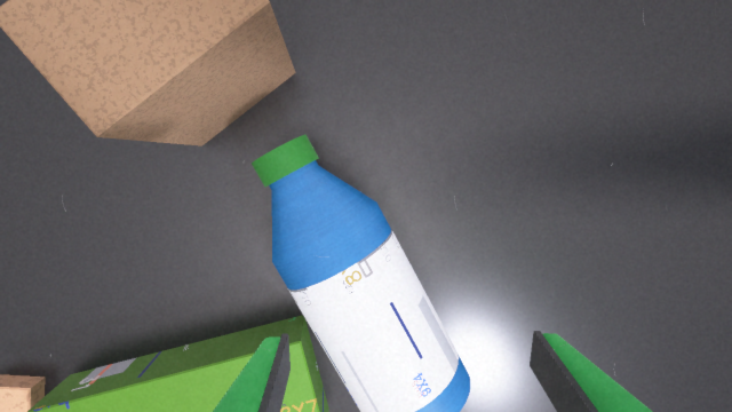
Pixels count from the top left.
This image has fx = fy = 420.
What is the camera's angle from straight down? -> 9°
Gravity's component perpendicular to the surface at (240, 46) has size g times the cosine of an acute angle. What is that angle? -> 90°
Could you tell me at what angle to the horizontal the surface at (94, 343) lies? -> 0°
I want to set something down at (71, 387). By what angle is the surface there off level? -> 90°
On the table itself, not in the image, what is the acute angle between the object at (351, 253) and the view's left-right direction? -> 62°
